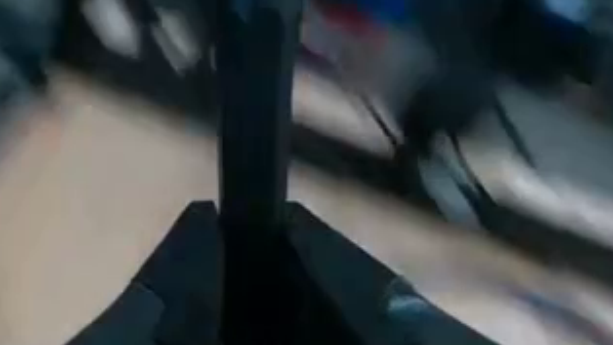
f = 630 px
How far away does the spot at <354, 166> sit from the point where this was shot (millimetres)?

Estimated at 652 millimetres.

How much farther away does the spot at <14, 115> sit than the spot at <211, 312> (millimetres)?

Looks like 425 millimetres.

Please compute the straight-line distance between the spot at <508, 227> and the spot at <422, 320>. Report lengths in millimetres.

Looks like 657 millimetres.

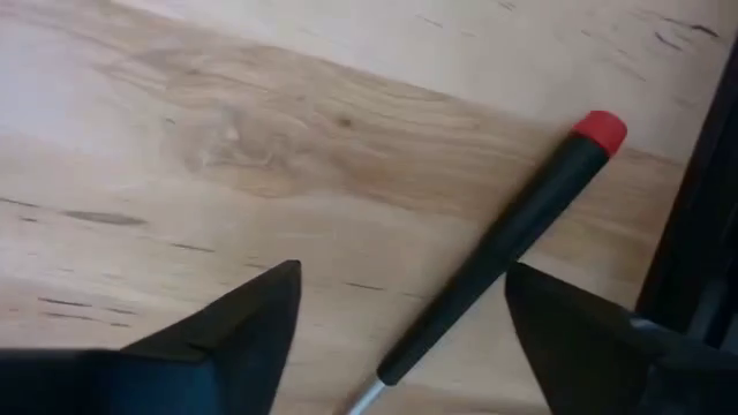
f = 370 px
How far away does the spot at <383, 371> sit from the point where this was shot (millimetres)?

Estimated at 130 millimetres.

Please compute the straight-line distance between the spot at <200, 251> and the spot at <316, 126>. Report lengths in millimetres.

Looks like 56 millimetres.

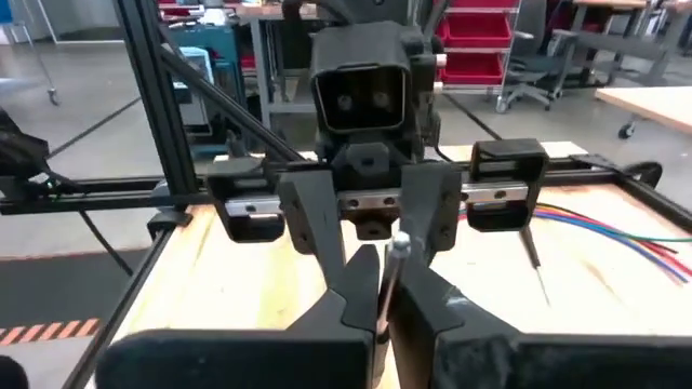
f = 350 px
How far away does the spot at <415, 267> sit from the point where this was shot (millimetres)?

Estimated at 86 millimetres.

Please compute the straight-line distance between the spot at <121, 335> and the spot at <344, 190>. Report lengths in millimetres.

Looks like 310 millimetres.

